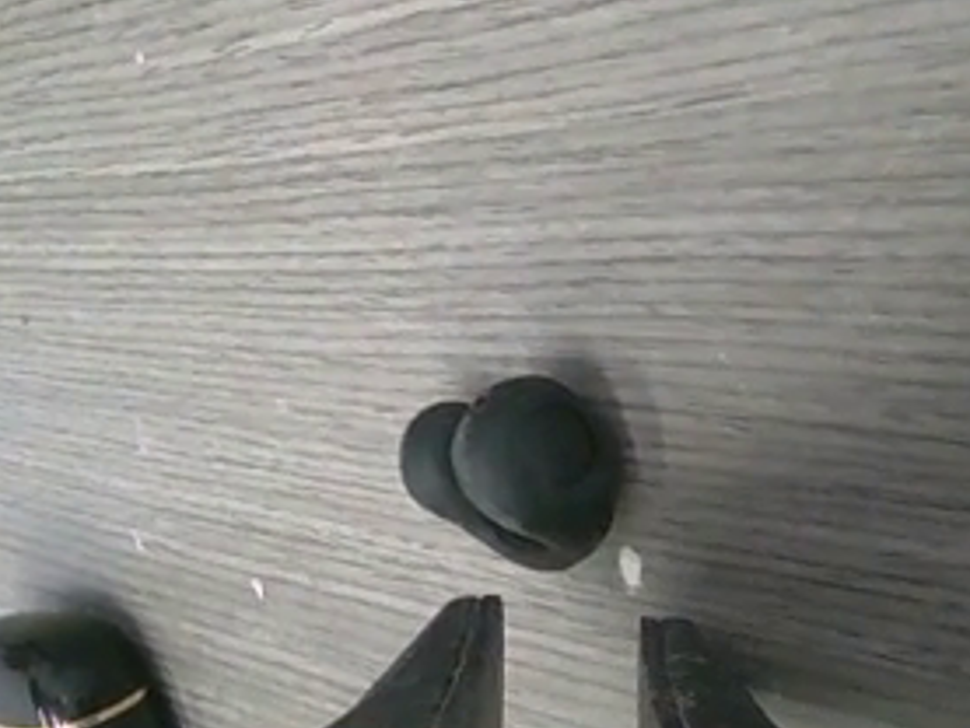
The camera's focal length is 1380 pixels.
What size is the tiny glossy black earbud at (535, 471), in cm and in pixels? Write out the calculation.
True size ≈ 2.4 cm
Edges: (431, 409), (612, 517)
Size in the image = √((612 − 431)² + (517 − 409)²) = 211 px
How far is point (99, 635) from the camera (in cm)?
24.2
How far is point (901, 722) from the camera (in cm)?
13.3
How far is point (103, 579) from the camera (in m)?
0.25
